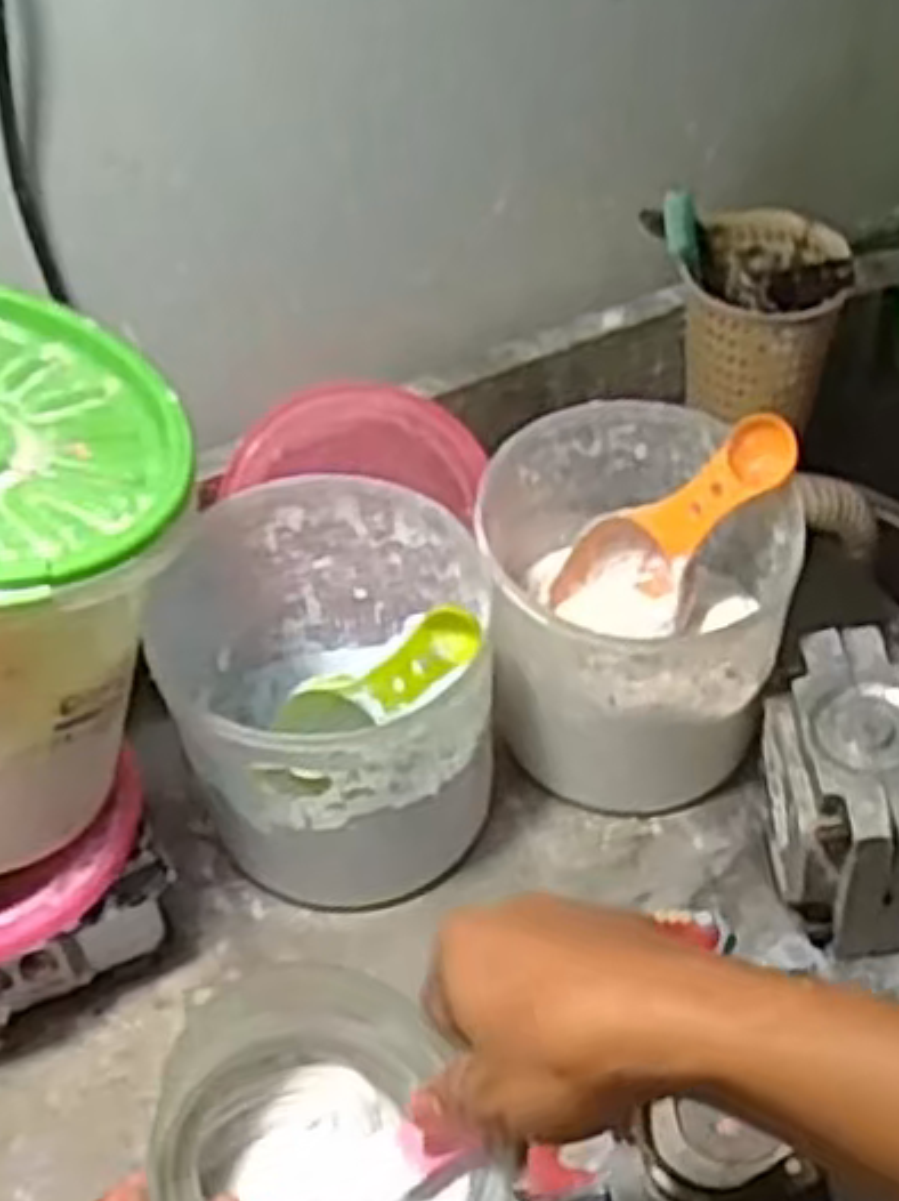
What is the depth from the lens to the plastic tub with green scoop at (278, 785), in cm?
75.1
